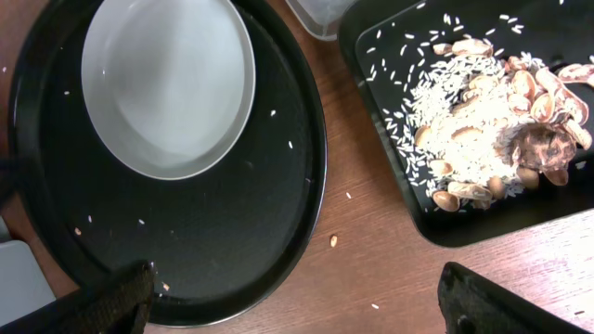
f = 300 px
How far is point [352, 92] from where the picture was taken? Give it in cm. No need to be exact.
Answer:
26 cm.
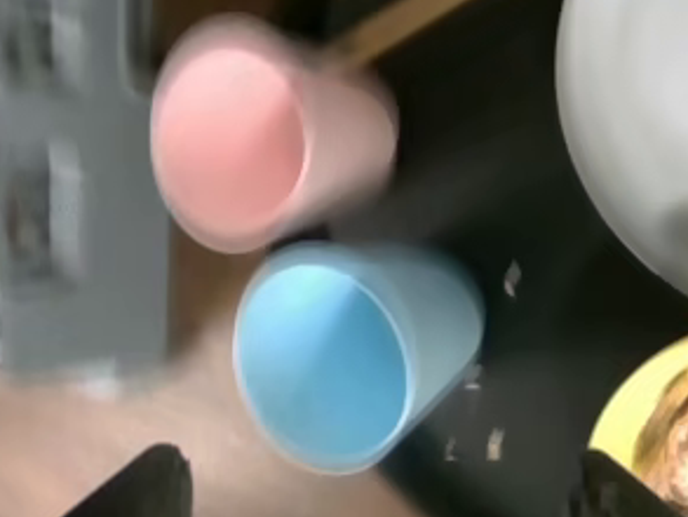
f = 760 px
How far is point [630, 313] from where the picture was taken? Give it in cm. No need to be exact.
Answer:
30 cm.
